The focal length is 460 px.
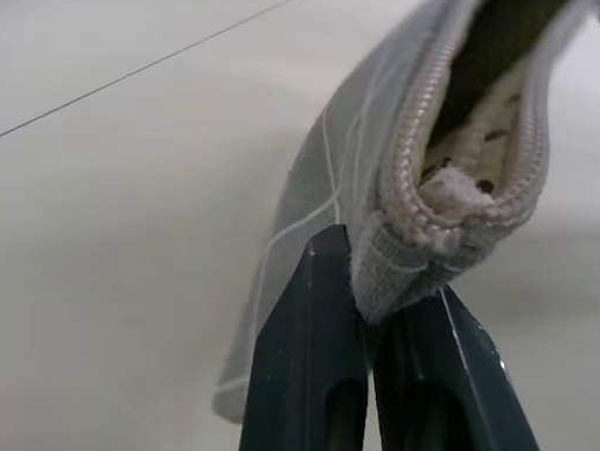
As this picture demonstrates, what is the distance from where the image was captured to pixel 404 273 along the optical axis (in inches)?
2.38

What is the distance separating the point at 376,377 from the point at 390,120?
0.128ft

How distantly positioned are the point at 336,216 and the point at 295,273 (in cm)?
4.0

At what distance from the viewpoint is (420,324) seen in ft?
0.21

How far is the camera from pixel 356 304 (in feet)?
0.22

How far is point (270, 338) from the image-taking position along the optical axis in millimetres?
64

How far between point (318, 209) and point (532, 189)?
0.07m

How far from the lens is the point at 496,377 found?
2.37 inches

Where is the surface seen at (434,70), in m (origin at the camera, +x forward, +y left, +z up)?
(0.066, -0.020, 0.023)

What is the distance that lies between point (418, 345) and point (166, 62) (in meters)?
0.34

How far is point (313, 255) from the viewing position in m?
0.07

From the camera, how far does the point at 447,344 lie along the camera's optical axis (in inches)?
2.45

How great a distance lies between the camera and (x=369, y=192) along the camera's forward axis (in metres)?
0.06

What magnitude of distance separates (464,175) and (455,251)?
1.2 centimetres

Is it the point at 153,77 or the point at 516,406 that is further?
the point at 153,77

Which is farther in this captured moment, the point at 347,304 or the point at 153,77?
the point at 153,77

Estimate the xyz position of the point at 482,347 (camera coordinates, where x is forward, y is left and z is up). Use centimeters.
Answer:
(6.3, -2.5, -1.7)

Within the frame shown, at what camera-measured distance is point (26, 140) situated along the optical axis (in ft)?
0.90

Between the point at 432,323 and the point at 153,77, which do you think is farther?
the point at 153,77

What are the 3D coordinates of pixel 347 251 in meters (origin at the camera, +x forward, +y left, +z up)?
(0.073, -0.008, -0.004)

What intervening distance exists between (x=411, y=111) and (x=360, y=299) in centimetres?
2.8
